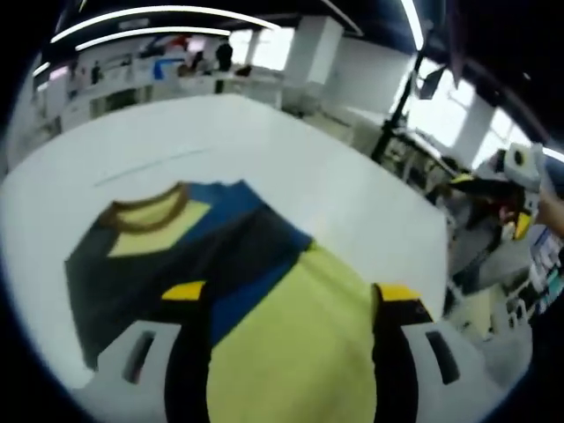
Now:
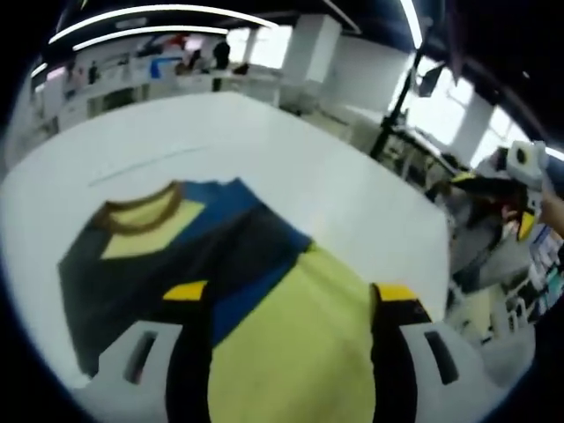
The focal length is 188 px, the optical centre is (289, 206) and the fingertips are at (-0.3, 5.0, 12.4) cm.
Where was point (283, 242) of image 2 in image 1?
[285, 242]
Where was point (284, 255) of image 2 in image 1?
[285, 253]
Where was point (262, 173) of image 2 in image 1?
[265, 175]
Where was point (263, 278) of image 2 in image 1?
[264, 277]
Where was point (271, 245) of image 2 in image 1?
[274, 245]
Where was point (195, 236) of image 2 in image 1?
[200, 236]
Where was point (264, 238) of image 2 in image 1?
[267, 237]
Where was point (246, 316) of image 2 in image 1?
[246, 315]
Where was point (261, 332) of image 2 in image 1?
[261, 332]
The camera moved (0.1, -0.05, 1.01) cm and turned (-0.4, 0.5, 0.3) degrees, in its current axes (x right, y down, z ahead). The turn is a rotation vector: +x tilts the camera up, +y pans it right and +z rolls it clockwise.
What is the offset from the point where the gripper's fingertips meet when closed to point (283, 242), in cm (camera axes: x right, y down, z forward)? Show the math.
Match in image 1: (285, 242)
Lens distortion: small
Corrected for the turn = (285, 242) rotated by (0.4, -0.5, -0.3) degrees = (284, 241)
Shift in x = 284 - 283 = 1 px, too small to triangulate
Depth by eye ≈ 22.3 cm
Right of the camera = (x - centre x) * depth / focal length = (283 - 289) * 22.3 / 188 = -0.7 cm
Down from the camera = (y - centre y) * depth / focal length = (242 - 206) * 22.3 / 188 = 4.3 cm
Offset = (right, down, depth) - fingertips = (-0.7, 4.3, 22.3) - (-0.3, 5.0, 12.4) = (-0.4, -0.7, 9.9) cm
Would closing now pinch that exact spot? no
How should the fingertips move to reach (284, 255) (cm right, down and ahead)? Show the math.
Match in image 1: (285, 253)
Lens distortion: small
Corrected for the turn = (285, 253) rotated by (0.4, -0.5, -0.3) degrees = (284, 252)
Shift in y = 252 - 255 = -3 px, too small to triangulate
Depth by eye ≈ 21.1 cm
Right of the camera = (x - centre x) * depth / focal length = (284 - 289) * 21.1 / 188 = -0.6 cm
Down from the camera = (y - centre y) * depth / focal length = (255 - 206) * 21.1 / 188 = 5.5 cm
Offset = (right, down, depth) - fingertips = (-0.6, 5.5, 21.1) - (-0.3, 5.0, 12.4) = (-0.3, 0.5, 8.7) cm
Would closing now pinch that exact spot? no
